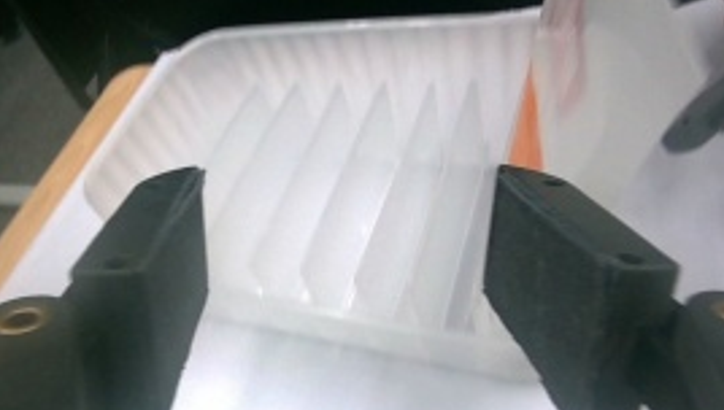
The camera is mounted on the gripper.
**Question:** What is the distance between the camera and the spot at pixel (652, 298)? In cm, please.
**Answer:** Roughly 7.9 cm

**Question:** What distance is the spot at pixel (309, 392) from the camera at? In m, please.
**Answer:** Roughly 0.279 m

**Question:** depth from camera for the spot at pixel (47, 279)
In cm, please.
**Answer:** Roughly 37.7 cm

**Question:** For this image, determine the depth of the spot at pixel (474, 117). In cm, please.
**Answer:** Roughly 31.4 cm

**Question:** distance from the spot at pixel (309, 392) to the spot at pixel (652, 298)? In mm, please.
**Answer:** Roughly 224 mm

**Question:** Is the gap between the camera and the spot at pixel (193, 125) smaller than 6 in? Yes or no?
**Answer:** No

